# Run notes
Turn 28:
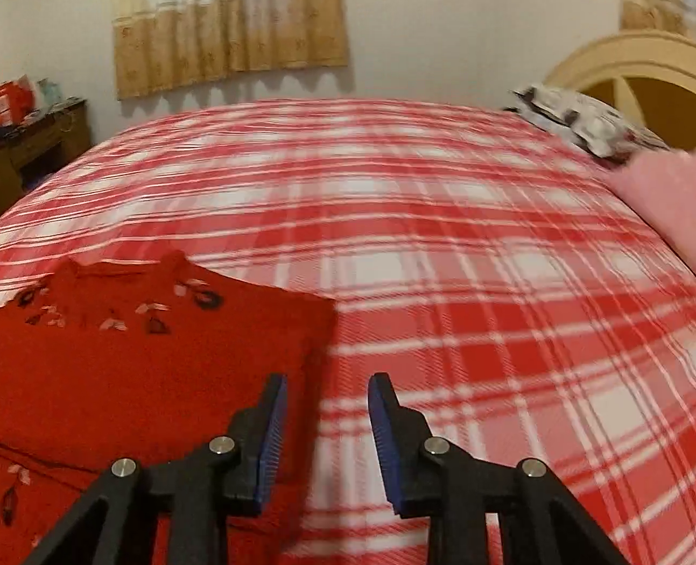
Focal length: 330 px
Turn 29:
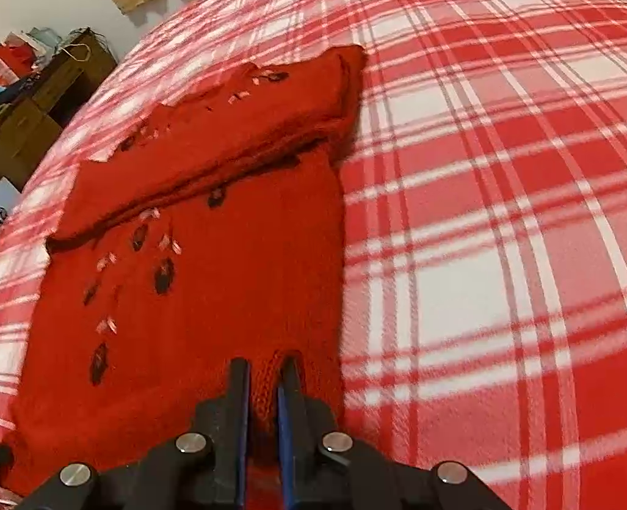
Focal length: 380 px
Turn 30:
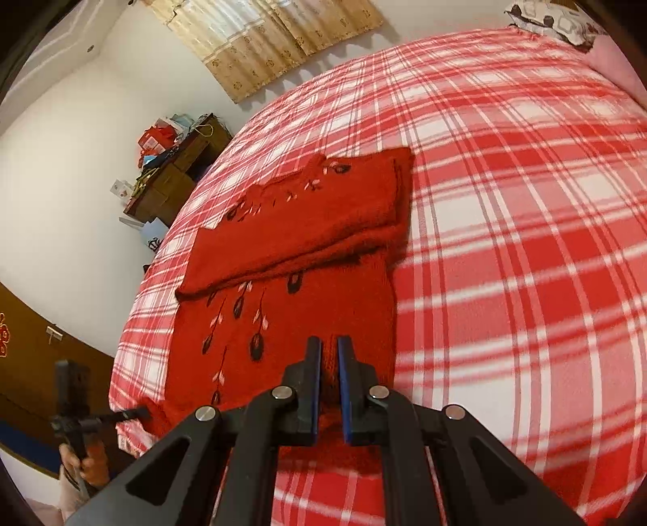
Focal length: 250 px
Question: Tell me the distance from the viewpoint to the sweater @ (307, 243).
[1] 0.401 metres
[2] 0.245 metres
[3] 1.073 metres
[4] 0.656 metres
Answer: 2

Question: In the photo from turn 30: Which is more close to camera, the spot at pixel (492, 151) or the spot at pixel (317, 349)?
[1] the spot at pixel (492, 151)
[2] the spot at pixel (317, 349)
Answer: 2

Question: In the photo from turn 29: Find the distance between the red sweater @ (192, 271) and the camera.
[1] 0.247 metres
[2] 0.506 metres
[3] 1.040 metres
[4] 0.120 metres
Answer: 1

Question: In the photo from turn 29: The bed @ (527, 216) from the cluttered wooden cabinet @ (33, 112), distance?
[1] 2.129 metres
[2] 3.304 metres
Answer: 1

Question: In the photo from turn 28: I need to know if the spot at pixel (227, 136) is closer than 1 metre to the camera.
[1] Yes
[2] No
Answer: 1

